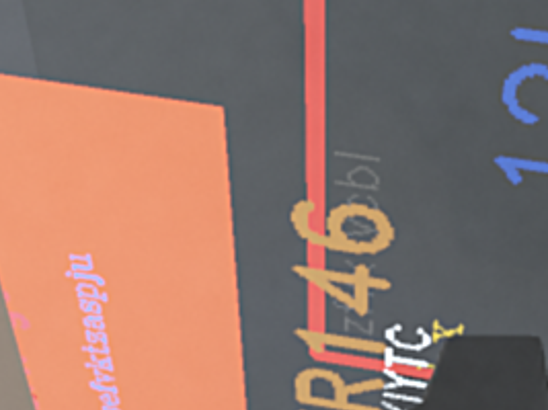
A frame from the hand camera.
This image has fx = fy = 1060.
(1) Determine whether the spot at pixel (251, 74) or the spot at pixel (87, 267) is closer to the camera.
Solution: the spot at pixel (251, 74)
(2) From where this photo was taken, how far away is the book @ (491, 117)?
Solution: 86 mm
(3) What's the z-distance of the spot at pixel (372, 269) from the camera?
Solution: 102 mm
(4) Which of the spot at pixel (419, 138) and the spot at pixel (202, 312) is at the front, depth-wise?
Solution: the spot at pixel (419, 138)
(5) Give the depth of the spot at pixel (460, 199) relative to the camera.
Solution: 93 mm
